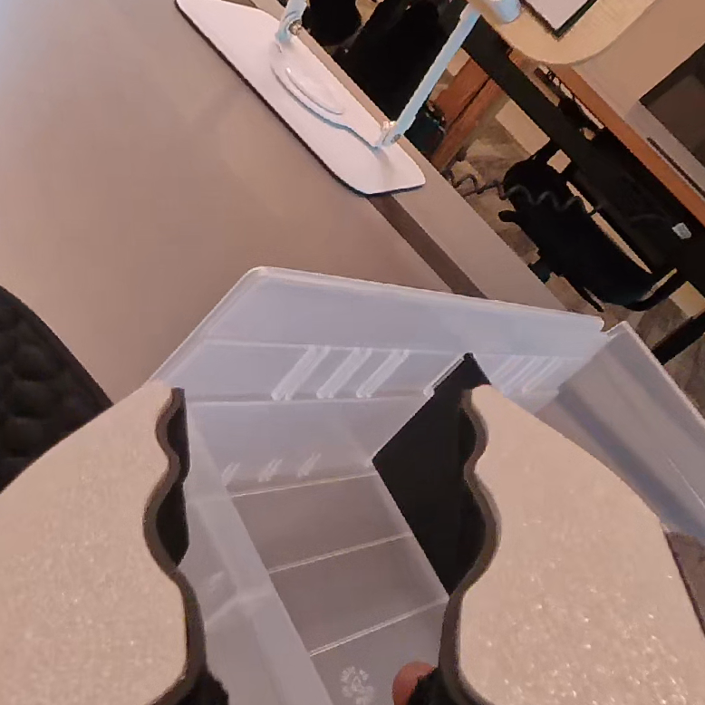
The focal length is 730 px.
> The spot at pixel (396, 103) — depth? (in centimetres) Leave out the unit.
223.2
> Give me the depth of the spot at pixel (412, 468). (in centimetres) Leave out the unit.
33.2
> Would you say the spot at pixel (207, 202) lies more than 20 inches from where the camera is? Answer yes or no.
No.
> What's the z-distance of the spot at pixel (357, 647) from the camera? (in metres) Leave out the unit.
0.270
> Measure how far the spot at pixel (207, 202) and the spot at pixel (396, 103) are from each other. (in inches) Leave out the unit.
75.4
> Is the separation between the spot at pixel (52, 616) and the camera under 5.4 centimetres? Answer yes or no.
No.
